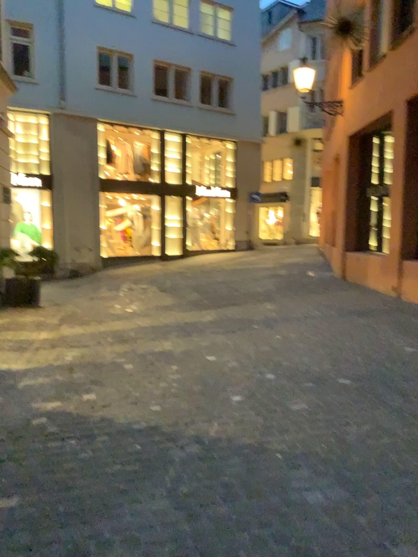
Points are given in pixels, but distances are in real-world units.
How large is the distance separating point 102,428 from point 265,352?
2084mm

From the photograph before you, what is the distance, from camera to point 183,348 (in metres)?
4.89

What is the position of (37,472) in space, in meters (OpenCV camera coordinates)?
(-0.90, 1.05, 2.44)

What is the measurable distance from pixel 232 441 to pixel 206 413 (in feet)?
1.47

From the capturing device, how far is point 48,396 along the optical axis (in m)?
3.57

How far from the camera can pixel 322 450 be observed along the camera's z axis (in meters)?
2.54

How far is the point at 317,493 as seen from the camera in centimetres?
213

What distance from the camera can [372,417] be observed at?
2924mm

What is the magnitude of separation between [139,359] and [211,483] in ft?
7.81

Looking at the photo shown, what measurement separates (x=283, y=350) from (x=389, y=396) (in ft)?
4.80

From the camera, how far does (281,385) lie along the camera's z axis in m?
3.59

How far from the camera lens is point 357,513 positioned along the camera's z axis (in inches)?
78.3

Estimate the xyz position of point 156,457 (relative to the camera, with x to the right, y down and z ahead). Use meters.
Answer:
(-0.28, 1.02, 2.55)

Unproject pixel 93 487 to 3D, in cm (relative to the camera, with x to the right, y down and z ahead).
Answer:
(-56, 106, 228)

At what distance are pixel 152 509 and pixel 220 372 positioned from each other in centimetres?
198

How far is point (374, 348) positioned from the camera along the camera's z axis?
450 centimetres

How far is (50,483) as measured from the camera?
7.66 feet
